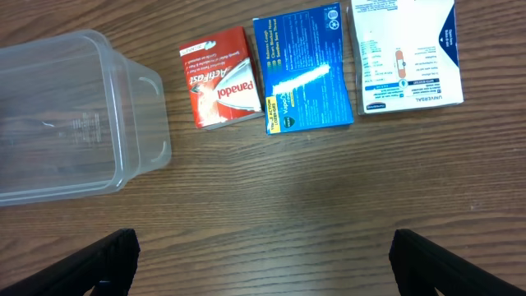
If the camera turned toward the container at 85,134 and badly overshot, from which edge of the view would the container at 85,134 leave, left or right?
right
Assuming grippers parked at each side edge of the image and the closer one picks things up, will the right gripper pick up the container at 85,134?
no
